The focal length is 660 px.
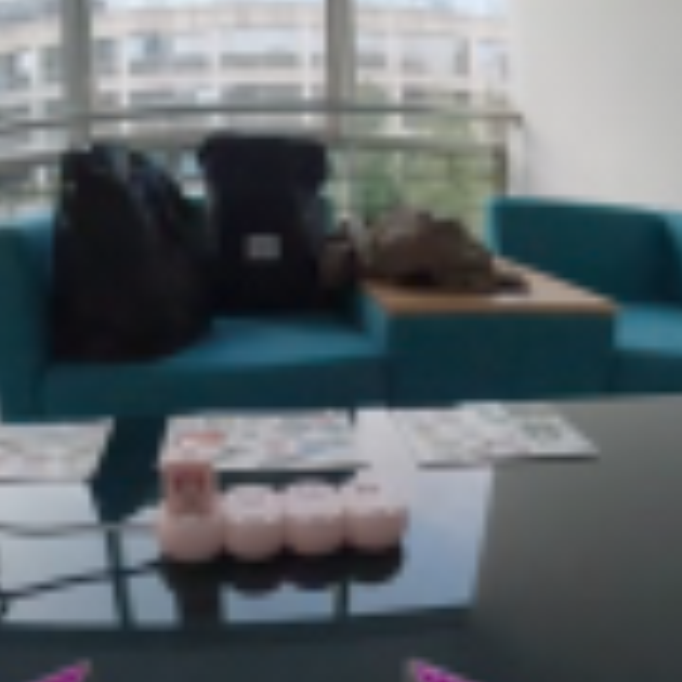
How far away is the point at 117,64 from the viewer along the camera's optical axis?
2.90 meters

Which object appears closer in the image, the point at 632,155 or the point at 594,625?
the point at 594,625

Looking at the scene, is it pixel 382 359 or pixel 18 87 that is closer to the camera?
pixel 382 359

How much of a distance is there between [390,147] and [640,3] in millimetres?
1447

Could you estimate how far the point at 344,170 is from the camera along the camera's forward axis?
3.06 m

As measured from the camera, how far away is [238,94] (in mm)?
3020

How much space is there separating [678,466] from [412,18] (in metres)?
2.90

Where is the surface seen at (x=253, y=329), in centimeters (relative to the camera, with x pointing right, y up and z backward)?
(-17.1, 2.4, -131.1)

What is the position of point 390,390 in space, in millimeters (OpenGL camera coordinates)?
(86, -82, -1134)

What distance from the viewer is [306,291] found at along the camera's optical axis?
145.1 cm

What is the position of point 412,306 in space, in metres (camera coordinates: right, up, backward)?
(0.122, 0.059, -1.112)

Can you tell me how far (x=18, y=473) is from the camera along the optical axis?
60.7cm

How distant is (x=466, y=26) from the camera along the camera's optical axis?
119.04 inches

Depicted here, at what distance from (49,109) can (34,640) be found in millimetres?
3070

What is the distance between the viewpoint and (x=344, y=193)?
3.08 metres

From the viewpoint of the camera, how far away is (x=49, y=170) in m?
2.88

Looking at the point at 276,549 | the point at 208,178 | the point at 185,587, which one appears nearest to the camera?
the point at 185,587

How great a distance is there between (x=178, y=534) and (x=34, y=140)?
2.94m

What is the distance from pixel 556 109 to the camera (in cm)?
261.8

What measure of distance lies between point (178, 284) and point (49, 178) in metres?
2.16

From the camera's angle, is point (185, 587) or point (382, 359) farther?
point (382, 359)

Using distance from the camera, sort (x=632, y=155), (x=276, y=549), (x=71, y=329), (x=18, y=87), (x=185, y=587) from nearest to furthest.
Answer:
(x=185, y=587) < (x=276, y=549) < (x=71, y=329) < (x=632, y=155) < (x=18, y=87)

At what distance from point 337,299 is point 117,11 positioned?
7.611 ft
